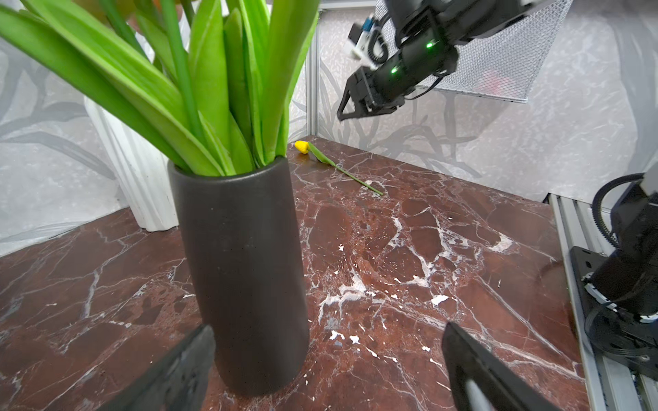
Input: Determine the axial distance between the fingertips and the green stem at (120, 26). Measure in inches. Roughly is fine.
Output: 2in
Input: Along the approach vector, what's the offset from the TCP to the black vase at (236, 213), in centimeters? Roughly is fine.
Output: 5cm
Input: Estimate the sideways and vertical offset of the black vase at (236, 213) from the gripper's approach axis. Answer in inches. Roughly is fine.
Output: 2in left / 1in up
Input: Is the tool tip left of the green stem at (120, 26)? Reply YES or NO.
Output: NO
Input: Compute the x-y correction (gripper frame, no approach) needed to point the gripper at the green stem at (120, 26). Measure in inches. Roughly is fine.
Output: 3in left / 4in up
